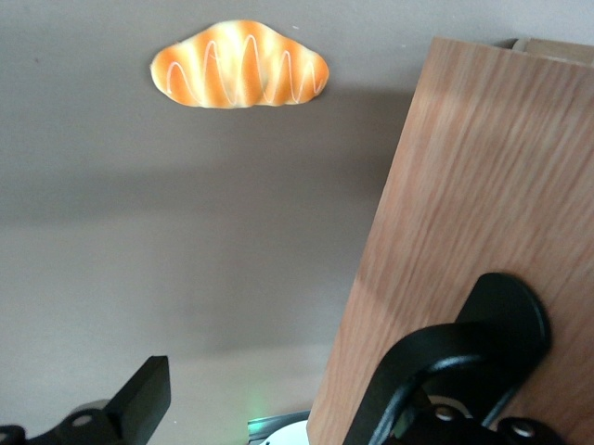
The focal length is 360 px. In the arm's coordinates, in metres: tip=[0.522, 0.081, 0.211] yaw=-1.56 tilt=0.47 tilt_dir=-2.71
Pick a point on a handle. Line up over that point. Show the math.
Handle: pixel (465, 362)
Where the gripper would land: (238, 158)
Gap right in the image ≈ 0.055 m
Gap up in the image ≈ 0.035 m, ignoring height (the point only appears below the landing spot because of the viewpoint)
Image right, in the arm's axes = (cos(yaw), sin(yaw)) = (cos(-1.56), sin(-1.56)) = (0.011, -1.000)
Image up, in the arm's axes = (-sin(yaw), cos(yaw)) = (1.000, 0.011)
Move = gap right × image right + gap up × image up = 0.055 × (0.011, -1.000) + 0.035 × (1.000, 0.011) = (0.036, -0.055) m
Goal = tip + move = (0.522, 0.081) + (0.036, -0.055) = (0.558, 0.026) m
Distance to move = √(0.036² + (-0.055)²) = 0.066 m
Lined up already (within 0.02 m)? 0.066 ≥ 0.02, so no
